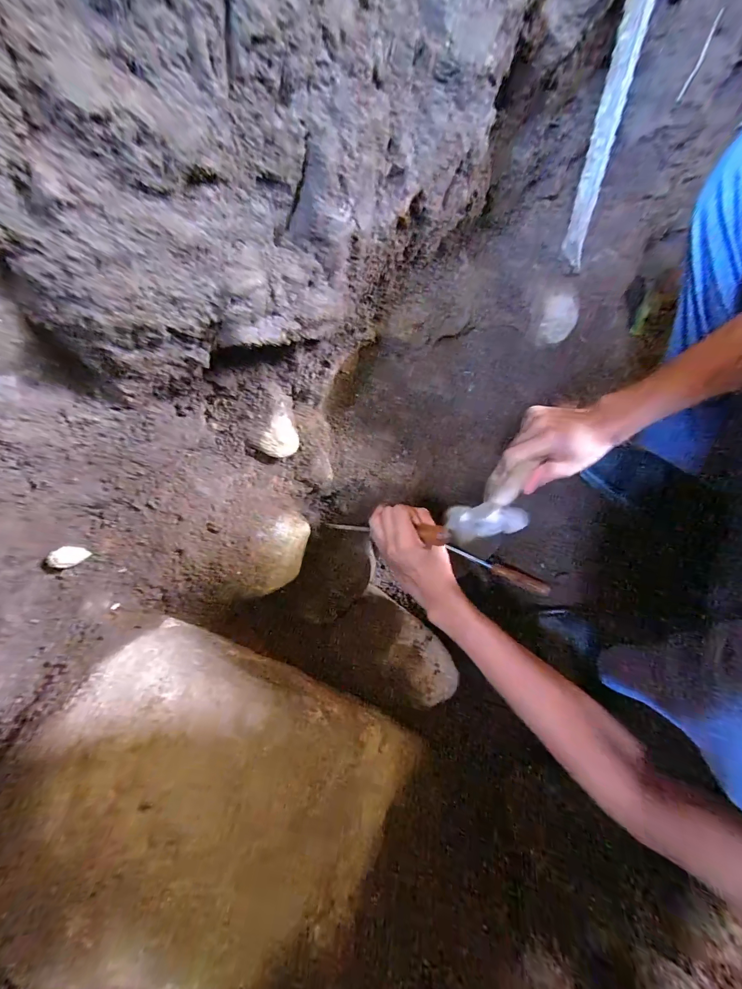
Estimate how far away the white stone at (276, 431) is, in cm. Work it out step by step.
Opposite edges: (282, 402), (282, 459)
True span ~ 6.6 cm
Span in the image = 459 - 402 = 57 px
Focal length ~ 360 px
Distance = focal length * true span / span in the image = 360 * 6.6 / 57 = 41.7 cm
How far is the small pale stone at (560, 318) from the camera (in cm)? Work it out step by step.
Opposite edges: (564, 291), (552, 345)
True span ~ 8.8 cm
Span in the image = sqrt((564 - 552)**2 + (345 - 291)**2) = 55 px
Distance = focal length * true span / span in the image = 360 * 8.8 / 55 = 57.6 cm
